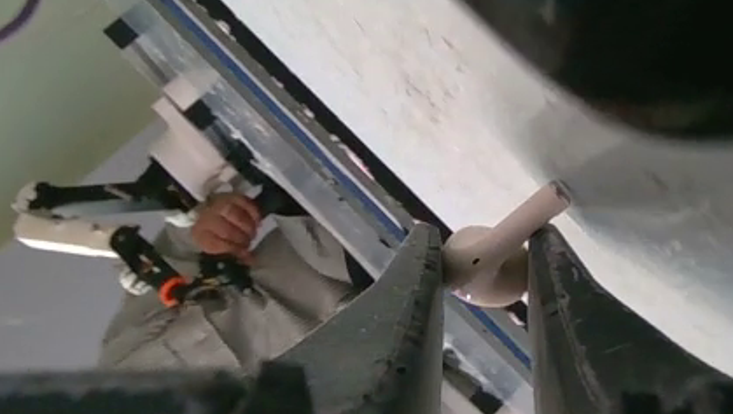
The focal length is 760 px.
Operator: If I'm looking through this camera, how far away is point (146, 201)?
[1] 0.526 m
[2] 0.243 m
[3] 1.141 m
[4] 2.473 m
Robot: 3
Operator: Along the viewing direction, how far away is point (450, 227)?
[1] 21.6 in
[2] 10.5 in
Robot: 2
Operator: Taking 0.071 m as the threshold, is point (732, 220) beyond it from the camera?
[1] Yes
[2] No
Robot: 1
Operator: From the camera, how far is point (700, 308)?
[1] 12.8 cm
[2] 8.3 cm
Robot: 1
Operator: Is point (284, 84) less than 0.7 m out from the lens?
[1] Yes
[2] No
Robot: 1
